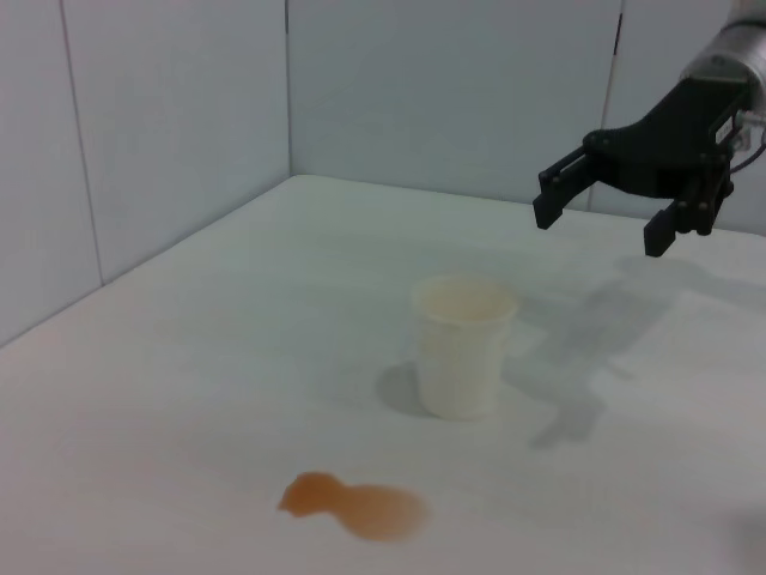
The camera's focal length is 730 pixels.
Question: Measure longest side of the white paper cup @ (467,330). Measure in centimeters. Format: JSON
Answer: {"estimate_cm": 9.8}

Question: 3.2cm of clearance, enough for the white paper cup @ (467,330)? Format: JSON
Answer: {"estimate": false}

